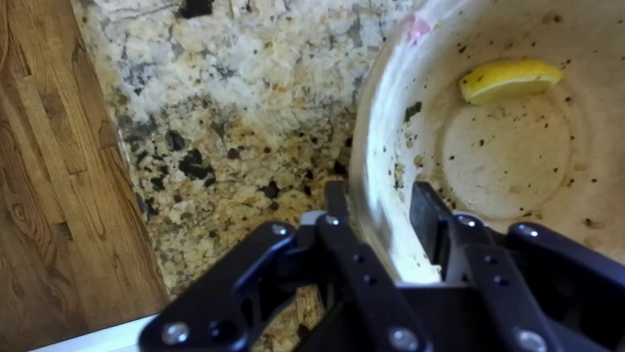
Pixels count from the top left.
**Teleop here, how wide is the lemon wedge so I can set the jaws, in mm? Digits only.**
22

**How big is the lemon wedge along its longest side, in mm? Digits only.**
56

